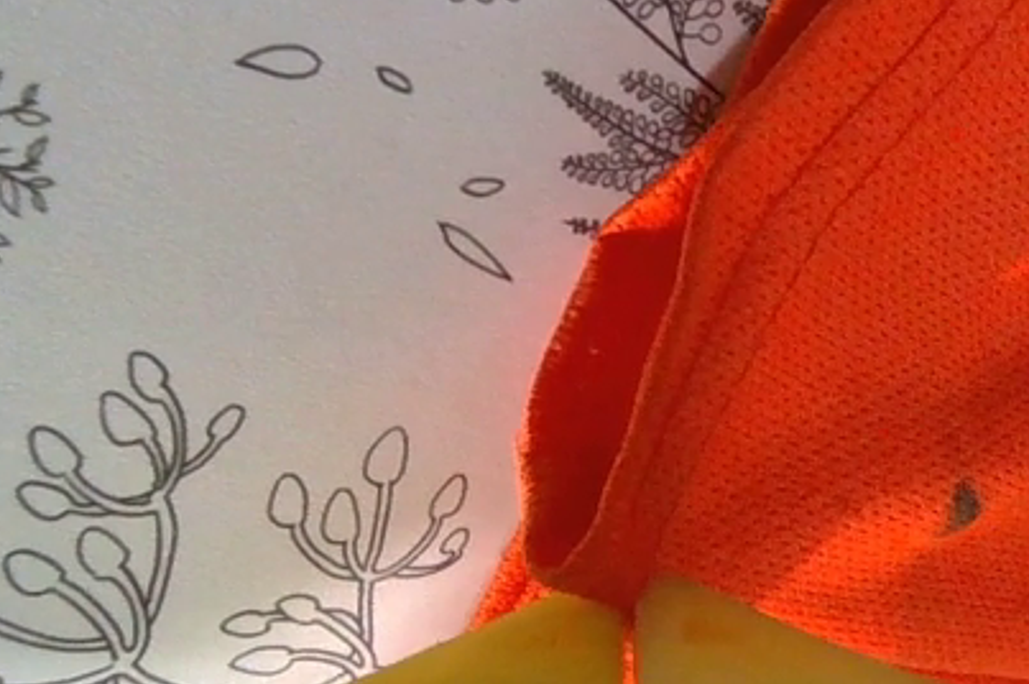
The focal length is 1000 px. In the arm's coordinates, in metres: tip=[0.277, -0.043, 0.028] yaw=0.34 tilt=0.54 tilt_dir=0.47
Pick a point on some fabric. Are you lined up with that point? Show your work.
Fabric: pixel (997, 361)
Where the gripper would land: (557, 546)
Gap right in the image ≈ 0.051 m
Gap up in the image ≈ 0.014 m
Image right, in the arm's axes = (cos(yaw), sin(yaw)) = (cos(0.34), sin(0.34)) = (0.943, 0.333)
Image up, in the arm's axes = (-sin(yaw), cos(yaw)) = (-0.333, 0.943)
Move = gap right · image right + gap up · image up = 0.051 · (0.943, 0.333) + 0.014 · (-0.333, 0.943) = (0.043, 0.030) m
Target = tip + move = (0.277, -0.043) + (0.043, 0.030) = (0.320, -0.013) m
Distance to move = √(0.043² + 0.030²) = 0.052 m
Lined up (within 0.02 m)? 0.052 ≥ 0.02, so no
